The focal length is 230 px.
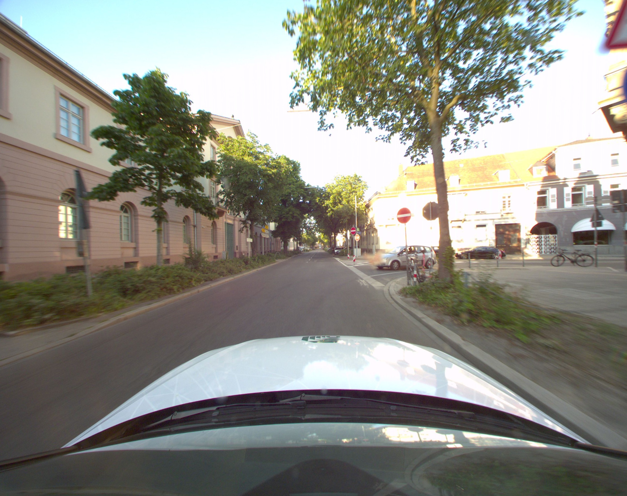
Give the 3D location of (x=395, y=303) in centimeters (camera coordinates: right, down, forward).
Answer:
(200, 146, 605)

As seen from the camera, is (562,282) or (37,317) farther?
(562,282)

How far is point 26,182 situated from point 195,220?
1222cm

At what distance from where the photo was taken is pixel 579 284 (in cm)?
656

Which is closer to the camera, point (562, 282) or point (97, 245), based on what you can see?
point (562, 282)

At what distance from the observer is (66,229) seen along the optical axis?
11.1 m

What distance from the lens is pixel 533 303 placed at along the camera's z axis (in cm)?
500

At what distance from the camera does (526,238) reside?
2726 centimetres

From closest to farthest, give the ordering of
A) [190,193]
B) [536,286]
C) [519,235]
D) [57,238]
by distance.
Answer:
[536,286] → [190,193] → [57,238] → [519,235]

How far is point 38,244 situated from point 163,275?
6.38m

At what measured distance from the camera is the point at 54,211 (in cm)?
1020

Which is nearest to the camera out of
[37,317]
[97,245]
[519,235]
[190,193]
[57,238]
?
[37,317]

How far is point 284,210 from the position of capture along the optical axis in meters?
34.3

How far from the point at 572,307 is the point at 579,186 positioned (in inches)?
1391

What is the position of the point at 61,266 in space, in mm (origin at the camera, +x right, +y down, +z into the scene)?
(-11342, 866, 10360)

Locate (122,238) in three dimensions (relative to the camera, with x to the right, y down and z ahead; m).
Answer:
(-11.85, -0.45, 14.22)

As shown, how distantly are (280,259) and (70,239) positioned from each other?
2194 cm

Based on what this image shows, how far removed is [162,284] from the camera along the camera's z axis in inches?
305

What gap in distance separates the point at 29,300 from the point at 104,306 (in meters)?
1.50

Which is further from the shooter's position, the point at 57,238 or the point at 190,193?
the point at 57,238

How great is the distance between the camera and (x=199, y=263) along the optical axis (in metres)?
13.2

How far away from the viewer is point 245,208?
18.7 metres

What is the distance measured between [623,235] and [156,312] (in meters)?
18.0
